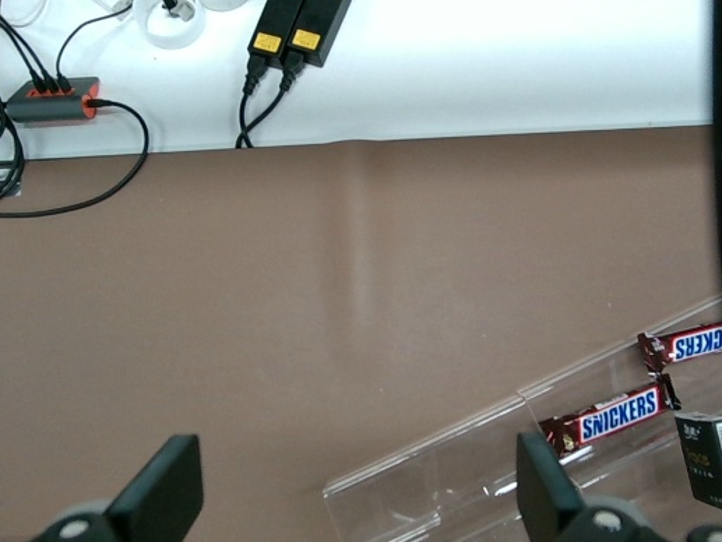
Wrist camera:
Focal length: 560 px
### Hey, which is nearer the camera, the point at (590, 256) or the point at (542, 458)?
That's the point at (542, 458).

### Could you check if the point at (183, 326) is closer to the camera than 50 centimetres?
no

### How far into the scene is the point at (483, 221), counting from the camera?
It's 62.7 centimetres away.

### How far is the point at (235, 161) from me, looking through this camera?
It's about 67.6 centimetres away.

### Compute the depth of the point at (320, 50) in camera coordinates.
Approximately 65.7 centimetres.

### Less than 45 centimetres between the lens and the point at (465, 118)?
no

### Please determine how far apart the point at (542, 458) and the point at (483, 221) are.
52.5 centimetres or so.

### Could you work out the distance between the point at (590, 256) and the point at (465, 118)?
Just about 22.5 centimetres.

